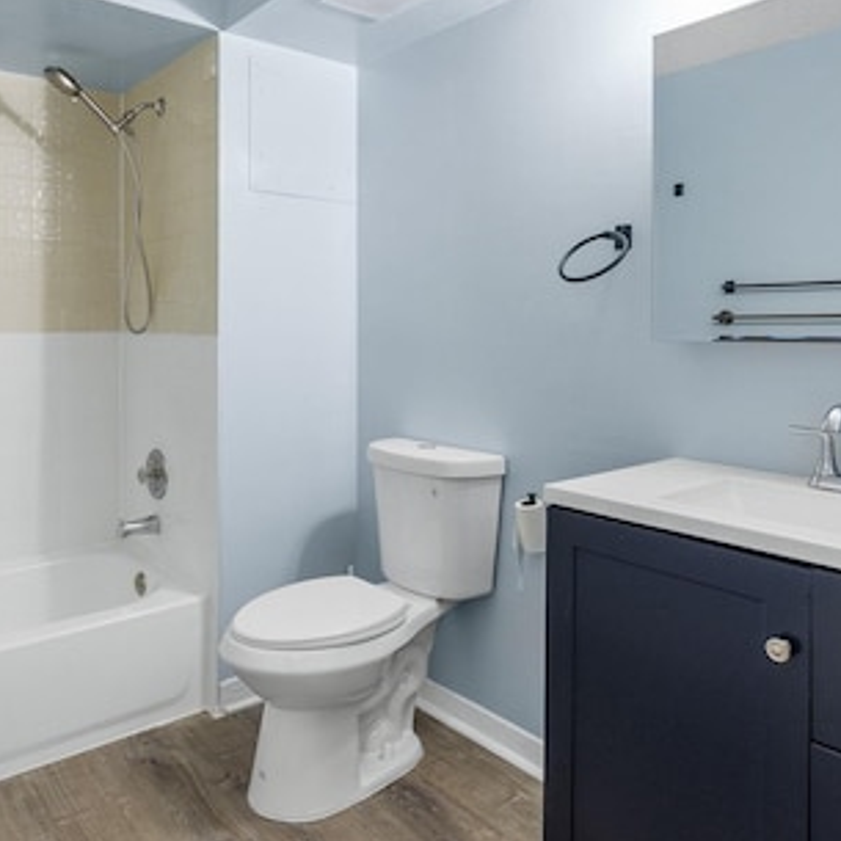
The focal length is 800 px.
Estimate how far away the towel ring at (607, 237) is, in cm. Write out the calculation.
Opposite edges: (556, 275), (634, 236)
Physical size ≈ 20.0 cm
Size in pixels = √((634 - 556)² + (275 - 236)²) = 87 px
Distance from the camera = focal length × physical size / size in pixels = 800 × 20.0 / 87 = 183.9 cm
